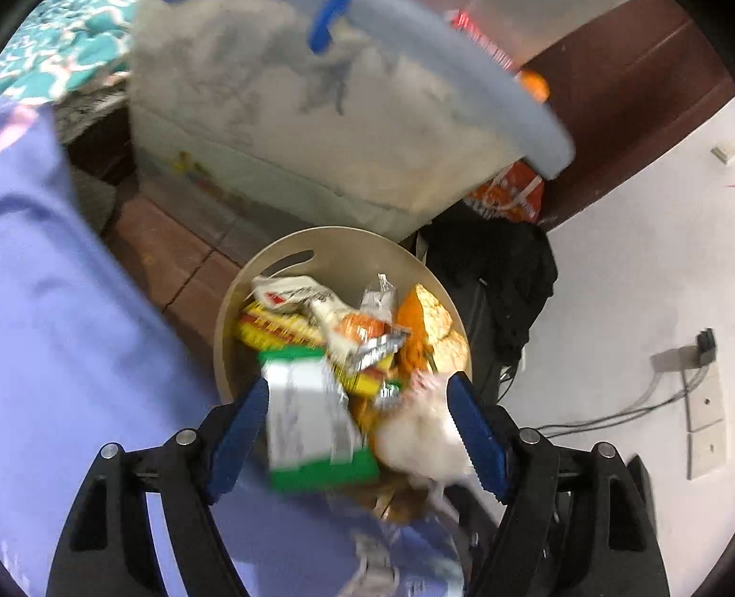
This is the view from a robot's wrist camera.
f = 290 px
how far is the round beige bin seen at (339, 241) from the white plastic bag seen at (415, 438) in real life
0.170 m.
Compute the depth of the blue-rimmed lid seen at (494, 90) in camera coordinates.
0.121 m.
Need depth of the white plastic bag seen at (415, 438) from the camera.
0.166 m.
